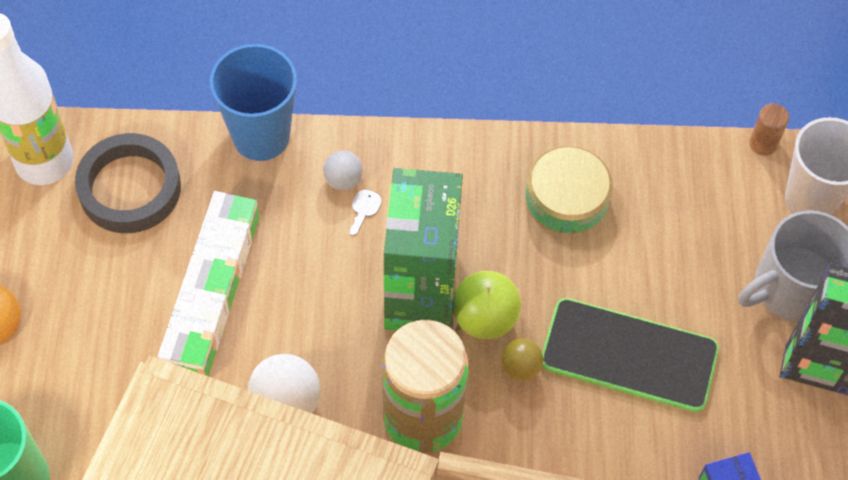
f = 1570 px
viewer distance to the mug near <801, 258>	1.56 m
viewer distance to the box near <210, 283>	1.50 m
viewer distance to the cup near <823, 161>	1.58 m
